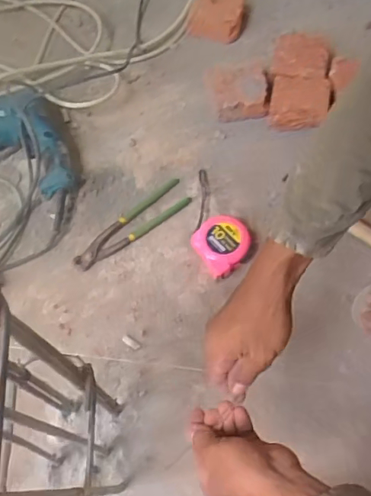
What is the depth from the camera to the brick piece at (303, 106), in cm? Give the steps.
Edges: (269, 103), (330, 103)
Physical size parallel to the image plane: about 11.1 cm
Size in the image = 330 - 269 = 61 px
Focal length: about 510 px
Depth = focal length * physical size / size in the image = 510 * 11.1 / 61 = 92.8 cm
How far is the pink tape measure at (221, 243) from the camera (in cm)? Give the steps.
Edges: (203, 263), (243, 222)
Physical size parallel to the image plane: about 9.2 cm
Size in the image = sqrt((243 - 203)^2 + (263 - 222)^2) = 57 px
Depth = focal length * physical size / size in the image = 510 * 9.2 / 57 = 82.3 cm
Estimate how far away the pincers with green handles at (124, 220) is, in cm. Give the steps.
Edges: (79, 268), (173, 179)
Physical size parallel to the image plane: about 21.4 cm
Size in the image = sqrt((173 - 79)^2 + (268 - 179)^2) = 129 px
Depth = focal length * physical size / size in the image = 510 * 21.4 / 129 = 84.6 cm
